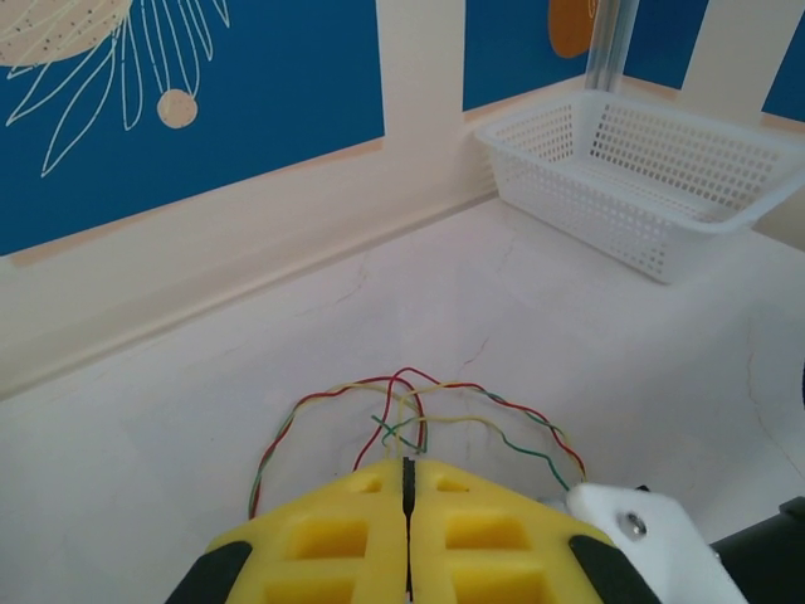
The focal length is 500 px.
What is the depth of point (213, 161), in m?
0.508
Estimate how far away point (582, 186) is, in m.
0.552
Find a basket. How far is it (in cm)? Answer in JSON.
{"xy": [647, 181], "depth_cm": 72.4}
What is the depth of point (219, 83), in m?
0.473
